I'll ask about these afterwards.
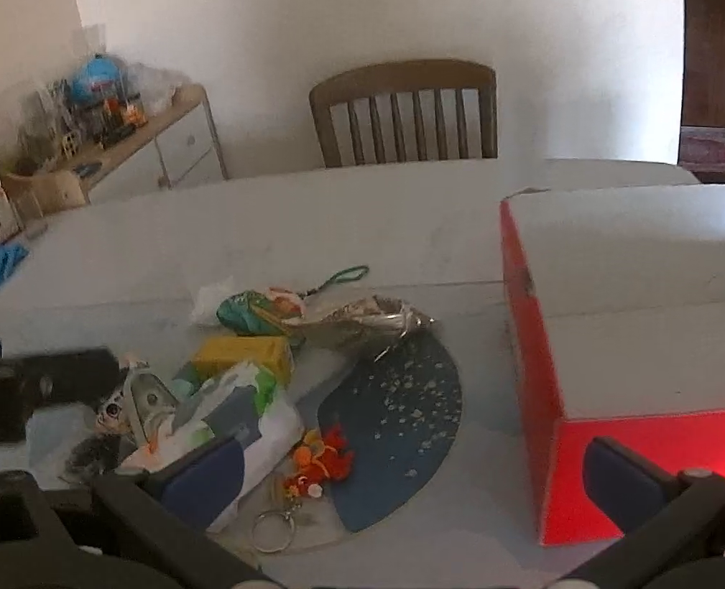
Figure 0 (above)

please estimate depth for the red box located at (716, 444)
approximately 7.4 in
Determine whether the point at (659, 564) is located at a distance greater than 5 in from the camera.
no
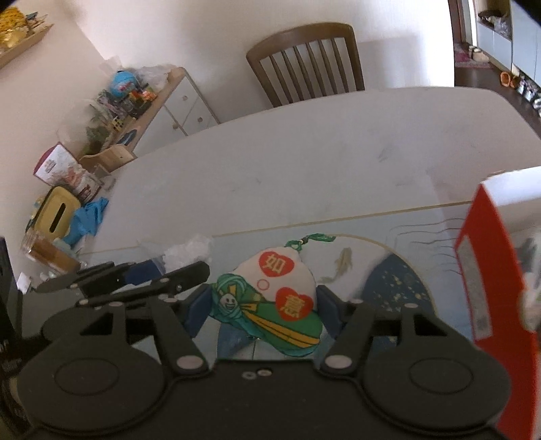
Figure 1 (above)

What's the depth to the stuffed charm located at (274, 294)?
approximately 5.1 in
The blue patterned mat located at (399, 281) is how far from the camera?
approximately 9.1 in
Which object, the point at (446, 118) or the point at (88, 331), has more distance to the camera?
the point at (446, 118)
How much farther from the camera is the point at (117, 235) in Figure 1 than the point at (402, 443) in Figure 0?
6.1 in
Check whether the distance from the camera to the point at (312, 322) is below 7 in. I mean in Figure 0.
no
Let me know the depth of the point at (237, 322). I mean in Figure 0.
approximately 16.7 in
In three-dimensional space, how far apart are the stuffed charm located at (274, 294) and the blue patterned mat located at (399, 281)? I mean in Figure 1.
approximately 6.7 in
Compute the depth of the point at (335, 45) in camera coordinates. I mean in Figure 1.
approximately 30.9 in
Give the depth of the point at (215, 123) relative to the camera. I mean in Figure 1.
approximately 47.1 in
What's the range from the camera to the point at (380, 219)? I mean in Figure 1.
approximately 10.9 in
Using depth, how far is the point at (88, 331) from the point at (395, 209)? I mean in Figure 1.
approximately 12.1 in
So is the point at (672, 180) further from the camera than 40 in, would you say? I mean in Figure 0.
no
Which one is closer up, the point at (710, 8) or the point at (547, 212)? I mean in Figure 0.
the point at (547, 212)
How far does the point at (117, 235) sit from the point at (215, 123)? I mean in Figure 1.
approximately 35.6 in
